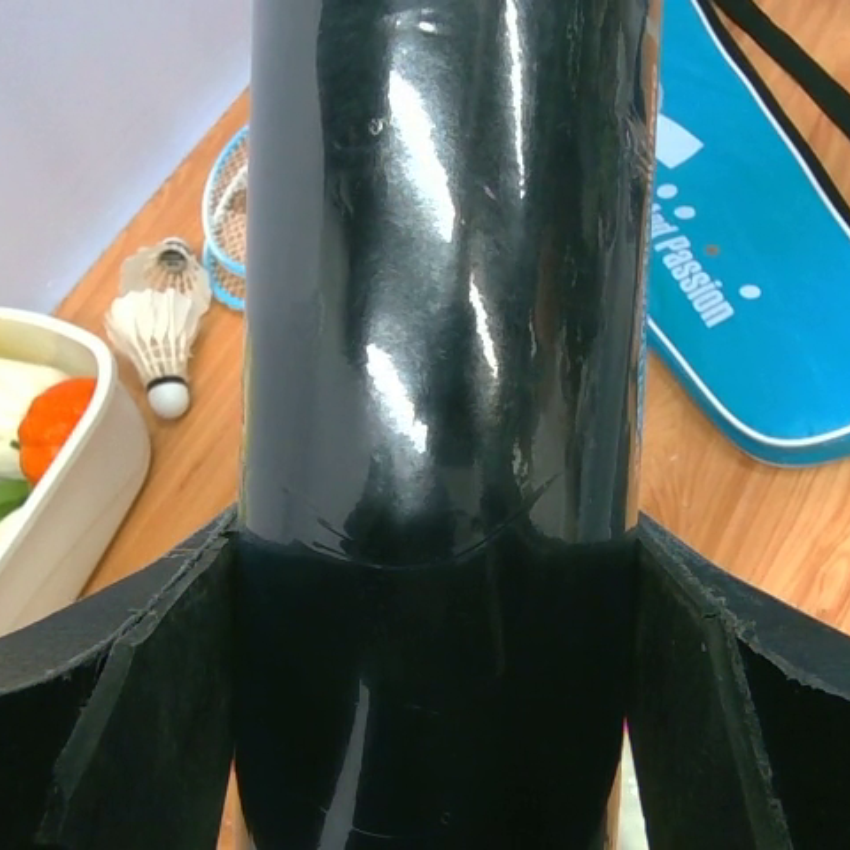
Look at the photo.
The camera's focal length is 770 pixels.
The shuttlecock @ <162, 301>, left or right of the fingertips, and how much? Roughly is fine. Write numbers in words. Nineteen centimetres to the left
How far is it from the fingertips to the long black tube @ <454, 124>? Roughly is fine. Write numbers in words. Eight centimetres
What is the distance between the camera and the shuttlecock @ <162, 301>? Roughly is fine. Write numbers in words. Fifty-three centimetres
